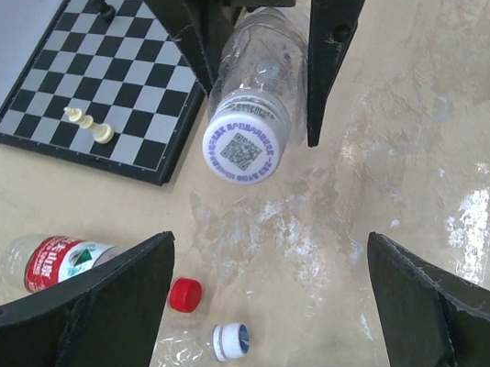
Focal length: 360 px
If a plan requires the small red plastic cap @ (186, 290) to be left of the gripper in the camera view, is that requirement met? Yes.
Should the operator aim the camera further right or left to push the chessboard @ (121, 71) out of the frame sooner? Right.
